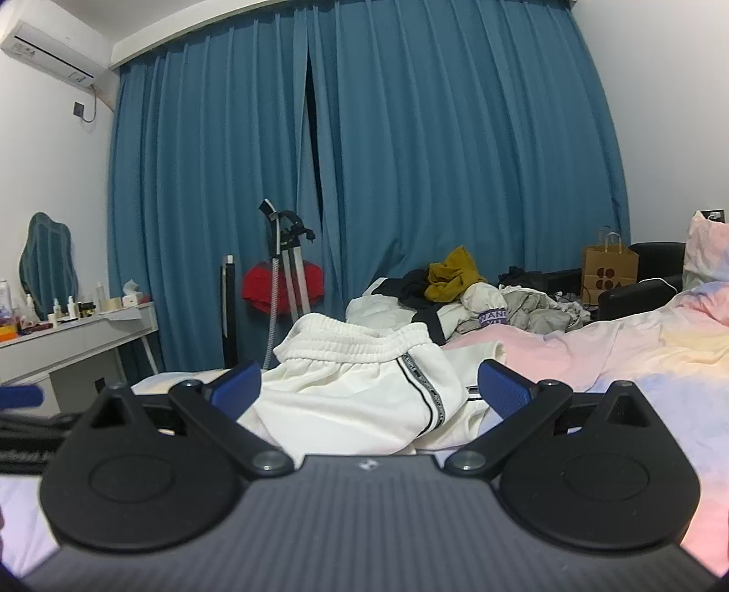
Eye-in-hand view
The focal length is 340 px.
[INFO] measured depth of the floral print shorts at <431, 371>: not in the image
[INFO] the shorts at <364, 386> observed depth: 42 centimeters
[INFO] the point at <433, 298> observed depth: 125 centimeters
